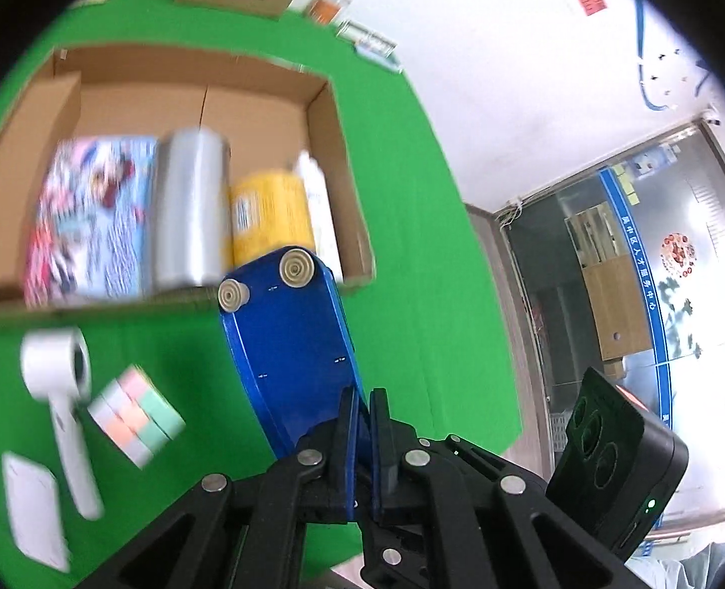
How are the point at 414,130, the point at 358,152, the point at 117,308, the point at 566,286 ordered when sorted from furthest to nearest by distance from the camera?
the point at 566,286 > the point at 414,130 > the point at 358,152 > the point at 117,308

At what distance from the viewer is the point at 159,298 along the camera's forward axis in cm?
21.0

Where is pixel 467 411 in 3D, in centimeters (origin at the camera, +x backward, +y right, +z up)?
(-46.1, 17.2, -18.9)

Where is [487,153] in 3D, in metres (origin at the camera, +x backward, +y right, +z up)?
(-1.407, 0.647, 0.745)

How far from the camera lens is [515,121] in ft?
3.770

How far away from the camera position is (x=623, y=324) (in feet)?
5.173

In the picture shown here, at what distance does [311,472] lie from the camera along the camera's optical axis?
0.066m

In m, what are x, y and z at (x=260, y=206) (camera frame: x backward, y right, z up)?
(-0.248, -0.087, 0.076)

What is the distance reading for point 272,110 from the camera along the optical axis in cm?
39.0

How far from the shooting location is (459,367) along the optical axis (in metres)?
0.479

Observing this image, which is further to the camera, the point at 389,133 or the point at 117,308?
the point at 389,133

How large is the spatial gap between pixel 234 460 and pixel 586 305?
7.731 ft

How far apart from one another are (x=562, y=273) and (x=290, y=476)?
2.449 metres

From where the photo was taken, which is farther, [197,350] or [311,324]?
[197,350]

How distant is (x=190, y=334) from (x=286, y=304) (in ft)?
0.639

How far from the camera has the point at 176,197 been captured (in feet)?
0.705

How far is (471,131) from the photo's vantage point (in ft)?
3.955

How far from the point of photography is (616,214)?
5.067 feet

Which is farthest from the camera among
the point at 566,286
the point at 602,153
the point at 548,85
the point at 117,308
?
the point at 566,286

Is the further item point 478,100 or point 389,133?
point 478,100

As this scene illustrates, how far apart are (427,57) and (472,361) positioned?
90.0cm

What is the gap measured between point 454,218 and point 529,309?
2.004 m

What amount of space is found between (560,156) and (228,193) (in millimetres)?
1967
